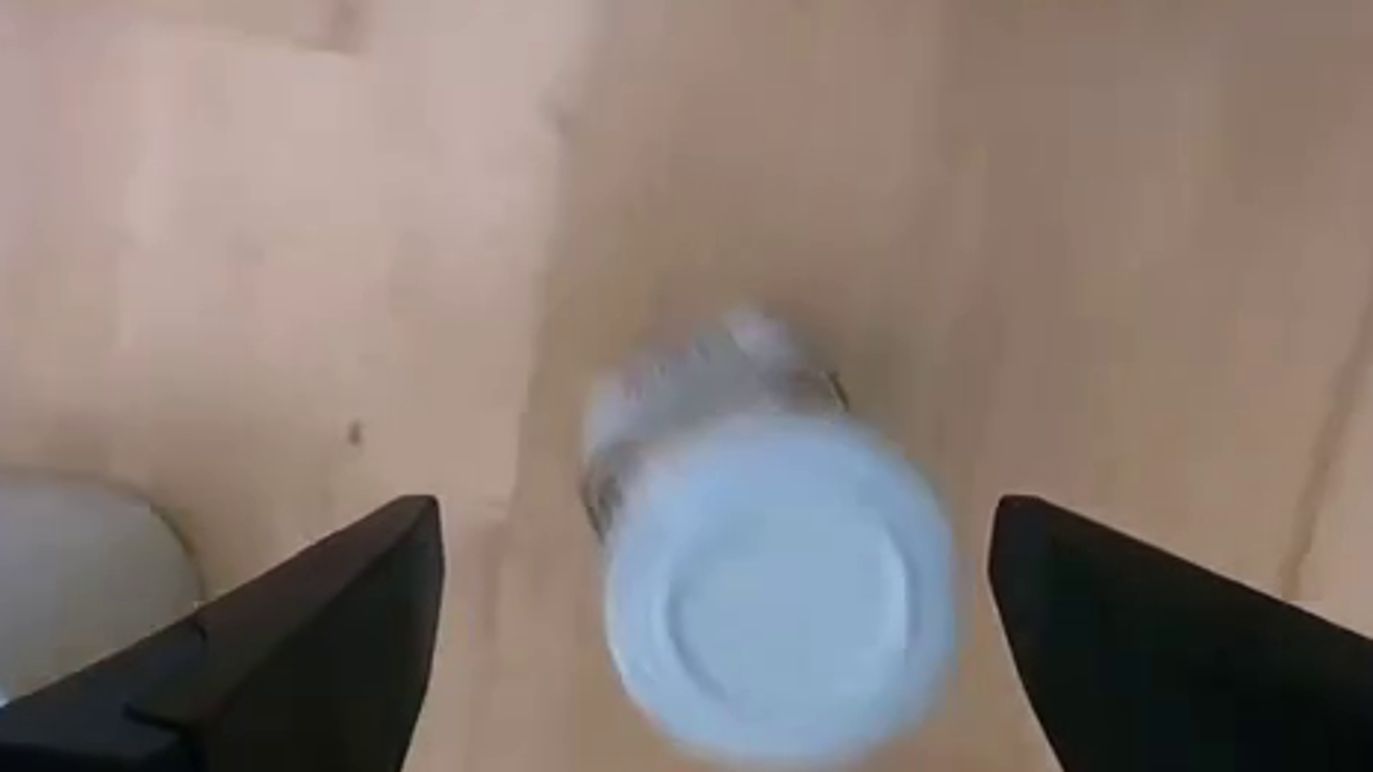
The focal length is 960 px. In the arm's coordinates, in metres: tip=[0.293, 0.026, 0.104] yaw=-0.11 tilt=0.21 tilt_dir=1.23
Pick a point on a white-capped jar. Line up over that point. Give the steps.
White-capped jar: at (776, 579)
Where the gripper would land: (714, 544)
Gap right in the picture ≈ 0.008 m
Gap up in the picture ≈ -0.004 m
Picture right, in the arm's axes = (cos(yaw), sin(yaw)) = (cos(-0.11), sin(-0.11)) = (0.994, -0.110)
Picture up, in the arm's axes = (-sin(yaw), cos(yaw)) = (0.110, 0.994)
Move = gap right × picture right + gap up × picture up = 0.008 × (0.994, -0.110) + (-0.004) × (0.110, 0.994) = (0.008, -0.005) m
New position = tip + move = (0.293, 0.026) + (0.008, -0.005) = (0.301, 0.021) m
Length of the move = √(0.008² + (-0.005)²) = 0.009 m
Lined up to begin with (within 0.02 m)? 0.009 < 0.02, so yes
